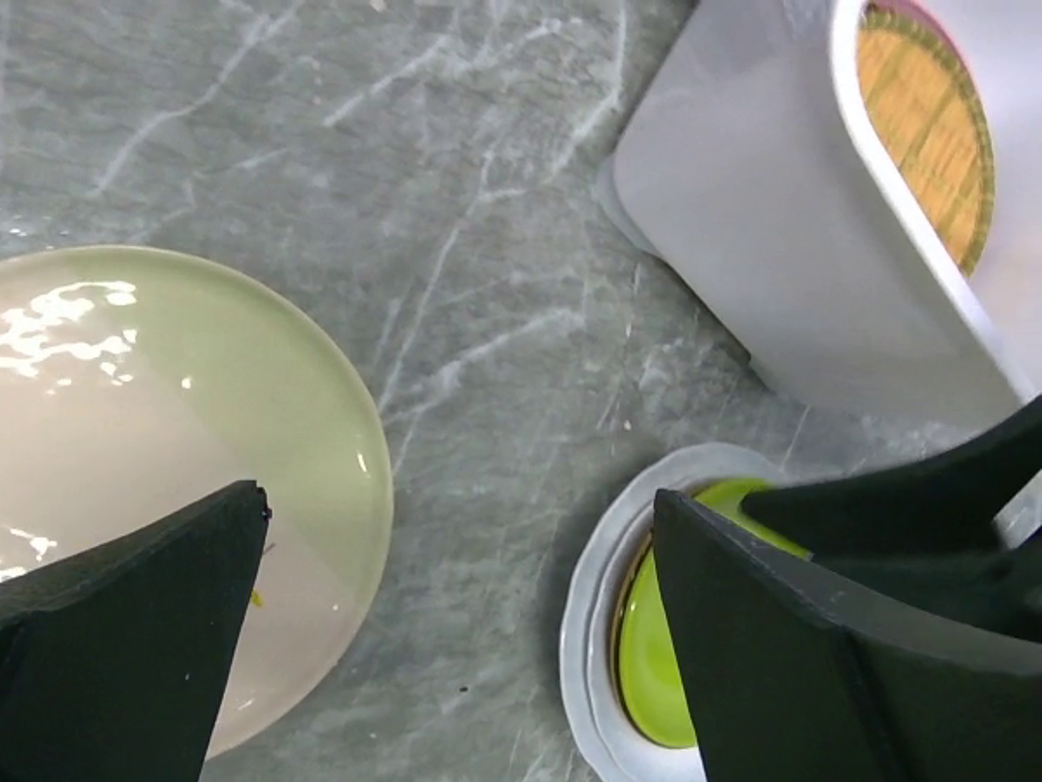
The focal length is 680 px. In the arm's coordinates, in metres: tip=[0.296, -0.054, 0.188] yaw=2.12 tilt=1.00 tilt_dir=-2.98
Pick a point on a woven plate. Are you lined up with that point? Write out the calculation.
Woven plate: pixel (928, 120)
Where the gripper would land, going straight down: (273, 464)
Gap right in the picture ≈ 0.377 m
Gap up in the picture ≈ 0.212 m
Picture right, in the arm's axes = (cos(yaw), sin(yaw)) = (cos(2.12), sin(2.12)) = (-0.522, 0.853)
Picture up, in the arm's axes = (-sin(yaw), cos(yaw)) = (-0.853, -0.522)
Move = gap right * picture right + gap up * picture up = 0.377 * (-0.522, 0.853) + 0.212 * (-0.853, -0.522) = (-0.378, 0.211) m
Goal = tip + move = (0.296, -0.054) + (-0.378, 0.211) = (-0.082, 0.157) m
Length of the move = sqrt((-0.378)^2 + 0.211^2) = 0.433 m
Lined up (within 0.02 m)? 0.433 >= 0.02, so no
